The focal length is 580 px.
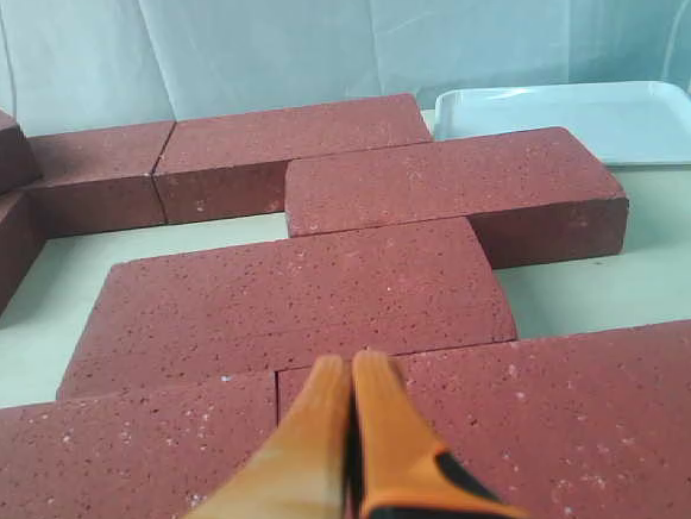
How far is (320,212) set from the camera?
1.372ft

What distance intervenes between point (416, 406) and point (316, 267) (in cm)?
12.4

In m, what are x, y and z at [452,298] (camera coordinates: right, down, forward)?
(0.061, 0.022, 0.331)

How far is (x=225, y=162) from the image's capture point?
19.68 inches

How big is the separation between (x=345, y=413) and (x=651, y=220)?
1.417ft

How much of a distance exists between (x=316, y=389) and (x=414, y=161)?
1.262 feet

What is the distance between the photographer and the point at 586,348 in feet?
0.952

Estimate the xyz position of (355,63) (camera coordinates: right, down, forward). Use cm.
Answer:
(1.1, -21.9, 65.2)

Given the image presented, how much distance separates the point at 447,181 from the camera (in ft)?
1.424

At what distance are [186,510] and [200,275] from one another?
0.524 feet

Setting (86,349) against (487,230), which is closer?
(86,349)

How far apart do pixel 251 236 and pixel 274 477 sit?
16.76 inches

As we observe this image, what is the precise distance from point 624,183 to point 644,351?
0.256m

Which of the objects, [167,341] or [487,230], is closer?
[167,341]

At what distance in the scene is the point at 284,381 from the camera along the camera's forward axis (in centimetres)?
29.4

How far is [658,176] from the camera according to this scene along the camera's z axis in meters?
0.498

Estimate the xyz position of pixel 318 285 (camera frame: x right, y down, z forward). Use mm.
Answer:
(-16, 15, 353)

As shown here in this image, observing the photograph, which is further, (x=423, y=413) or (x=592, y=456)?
(x=423, y=413)

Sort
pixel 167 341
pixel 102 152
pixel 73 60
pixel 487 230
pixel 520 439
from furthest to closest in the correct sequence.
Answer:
pixel 73 60 > pixel 102 152 > pixel 487 230 > pixel 167 341 > pixel 520 439

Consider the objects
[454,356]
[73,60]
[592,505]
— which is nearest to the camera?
[592,505]

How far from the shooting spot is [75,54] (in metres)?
0.650

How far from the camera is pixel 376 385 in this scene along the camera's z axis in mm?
101

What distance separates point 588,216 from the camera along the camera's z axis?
40.0cm
